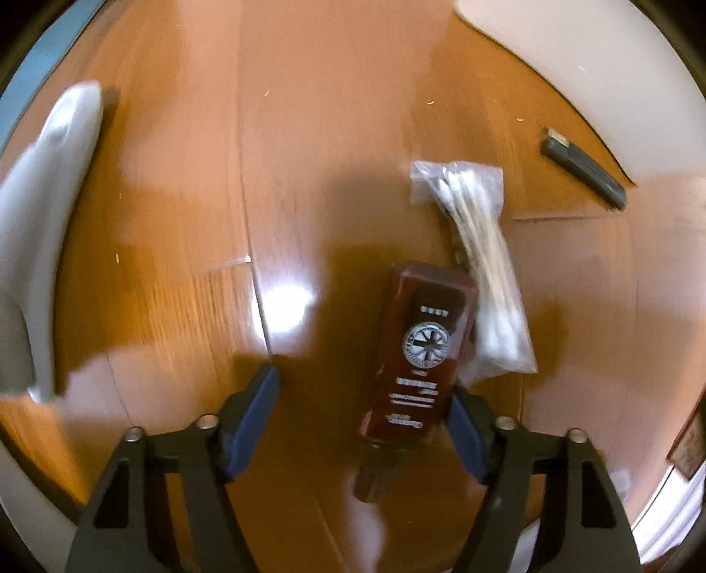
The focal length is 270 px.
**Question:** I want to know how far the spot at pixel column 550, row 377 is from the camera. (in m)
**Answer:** The camera is 0.119 m from the spot at pixel column 550, row 377.

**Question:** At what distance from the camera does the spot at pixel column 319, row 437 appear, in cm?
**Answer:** About 12.5 cm.

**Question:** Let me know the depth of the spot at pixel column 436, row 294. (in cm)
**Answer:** 8.7 cm.

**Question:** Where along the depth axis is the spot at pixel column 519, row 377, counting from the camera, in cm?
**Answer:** Depth: 11.9 cm.

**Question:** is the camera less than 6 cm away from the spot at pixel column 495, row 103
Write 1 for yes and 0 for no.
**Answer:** 0

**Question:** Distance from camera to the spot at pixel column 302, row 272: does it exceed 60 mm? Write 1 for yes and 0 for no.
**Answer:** 1

